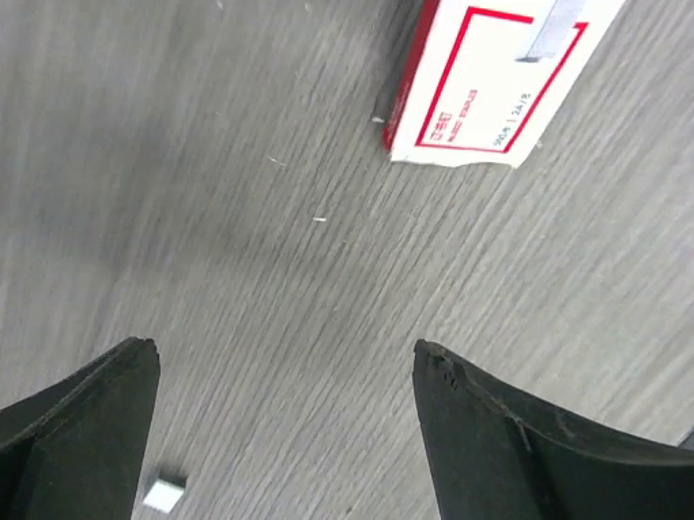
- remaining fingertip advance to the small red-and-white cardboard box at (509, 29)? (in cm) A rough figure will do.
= 5
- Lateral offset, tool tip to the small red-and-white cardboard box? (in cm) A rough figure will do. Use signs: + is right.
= +6
